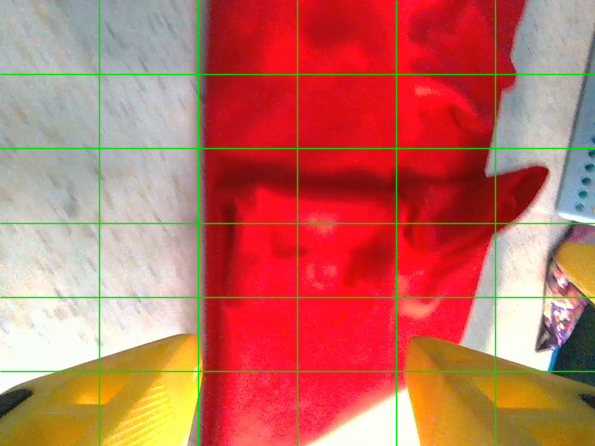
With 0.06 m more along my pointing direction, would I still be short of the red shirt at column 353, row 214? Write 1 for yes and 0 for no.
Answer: 1
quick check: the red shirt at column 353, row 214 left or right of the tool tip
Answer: right
